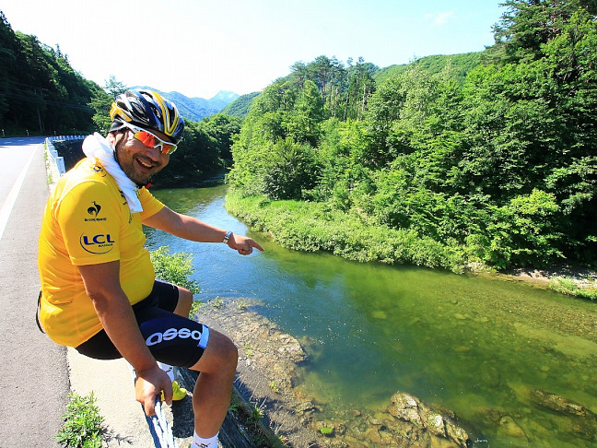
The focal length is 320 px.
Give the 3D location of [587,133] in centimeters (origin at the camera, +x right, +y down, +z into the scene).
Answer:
(1355, -426, 1469)

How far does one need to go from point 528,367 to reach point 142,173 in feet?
37.7

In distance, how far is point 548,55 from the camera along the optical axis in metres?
16.3

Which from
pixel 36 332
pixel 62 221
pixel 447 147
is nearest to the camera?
pixel 62 221

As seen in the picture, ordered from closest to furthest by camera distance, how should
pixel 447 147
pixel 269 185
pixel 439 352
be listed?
1. pixel 439 352
2. pixel 447 147
3. pixel 269 185

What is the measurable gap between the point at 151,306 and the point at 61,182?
96 cm

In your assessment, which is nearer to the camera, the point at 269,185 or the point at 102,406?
the point at 102,406

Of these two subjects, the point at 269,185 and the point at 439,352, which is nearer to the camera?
the point at 439,352

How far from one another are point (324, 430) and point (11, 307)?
5.94 m

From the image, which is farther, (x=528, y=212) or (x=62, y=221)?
(x=528, y=212)

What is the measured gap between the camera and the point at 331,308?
39.1 feet

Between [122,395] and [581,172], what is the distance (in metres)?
19.0

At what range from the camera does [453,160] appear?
57.7 feet

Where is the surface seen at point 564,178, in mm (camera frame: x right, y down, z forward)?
(12566, -2165, 14819)

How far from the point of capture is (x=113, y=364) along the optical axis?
3.40 m

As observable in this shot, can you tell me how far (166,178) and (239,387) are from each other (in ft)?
131

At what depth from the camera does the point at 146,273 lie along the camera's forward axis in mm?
2149

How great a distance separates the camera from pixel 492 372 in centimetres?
891

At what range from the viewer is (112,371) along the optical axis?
332 centimetres

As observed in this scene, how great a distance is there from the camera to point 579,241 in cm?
1548

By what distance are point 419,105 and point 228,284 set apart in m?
20.0

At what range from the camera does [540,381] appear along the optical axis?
867 centimetres

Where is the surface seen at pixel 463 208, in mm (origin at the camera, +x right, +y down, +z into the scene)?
(8809, -821, 16726)
